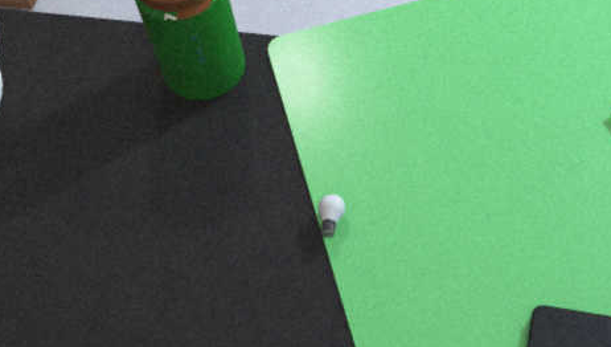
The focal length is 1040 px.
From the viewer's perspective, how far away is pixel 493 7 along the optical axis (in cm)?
99.7

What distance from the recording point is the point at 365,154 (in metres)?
0.920

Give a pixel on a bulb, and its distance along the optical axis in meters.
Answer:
[331,213], 0.868 meters

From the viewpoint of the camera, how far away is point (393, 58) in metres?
0.976

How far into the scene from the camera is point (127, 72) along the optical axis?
1007 millimetres

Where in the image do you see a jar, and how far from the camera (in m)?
(188, 19), 0.880 m

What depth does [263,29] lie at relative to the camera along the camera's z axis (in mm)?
2031

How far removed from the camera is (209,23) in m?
0.895

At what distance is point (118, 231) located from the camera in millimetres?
909

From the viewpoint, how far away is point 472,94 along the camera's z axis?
942 millimetres
